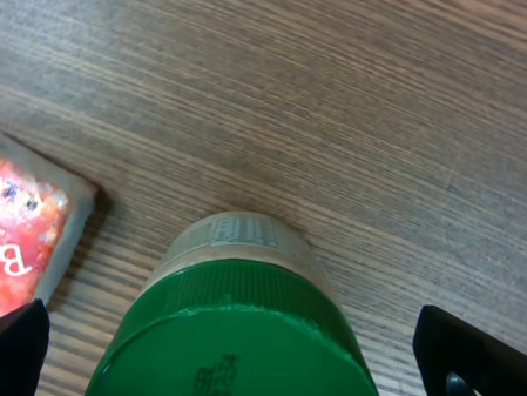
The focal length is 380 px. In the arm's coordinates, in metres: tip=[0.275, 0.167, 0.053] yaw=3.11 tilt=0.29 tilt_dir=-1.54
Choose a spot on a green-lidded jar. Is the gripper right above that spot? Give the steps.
Green-lidded jar: pixel (236, 330)
Going straight down, the gripper lands at: (230, 323)
Offset right in the image ≈ 0.002 m
Offset up in the image ≈ 0.010 m
Image right, in the arm's axes = (cos(yaw), sin(yaw)) = (cos(3.11), sin(3.11)) = (-1.000, 0.032)
Image up, in the arm's axes = (-sin(yaw), cos(yaw)) = (-0.032, -1.000)
Move = offset right × image right + offset up × image up = 0.002 × (-1.000, 0.032) + 0.010 × (-0.032, -1.000) = (-0.002, -0.010) m
Goal = tip + move = (0.275, 0.167) + (-0.002, -0.010) = (0.273, 0.157) m
Distance to move = √((-0.002)² + (-0.010)²) = 0.010 m
Lined up (within 0.02 m)? 0.010 < 0.02, so yes
